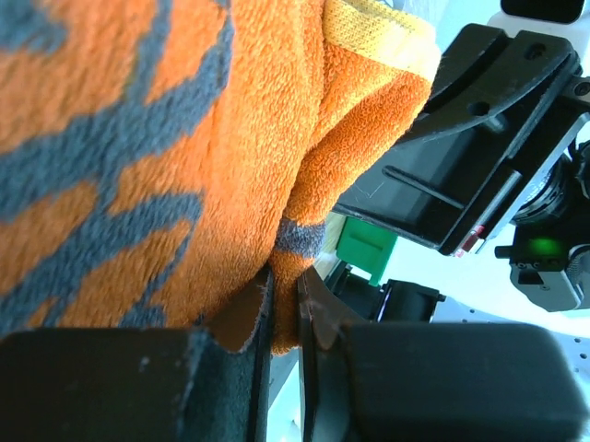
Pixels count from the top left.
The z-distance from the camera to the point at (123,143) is 7.0 centimetres.
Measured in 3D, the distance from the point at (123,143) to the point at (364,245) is 37.0 centimetres.
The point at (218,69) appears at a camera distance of 8.4 centimetres.
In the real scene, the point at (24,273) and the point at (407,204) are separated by 14.3 centimetres, point to point.
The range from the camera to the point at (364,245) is 42.0 centimetres.
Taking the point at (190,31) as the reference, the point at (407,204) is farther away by 9.1 centimetres.
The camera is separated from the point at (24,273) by 6.0 centimetres.
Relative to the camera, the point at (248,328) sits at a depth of 7.8 centimetres.
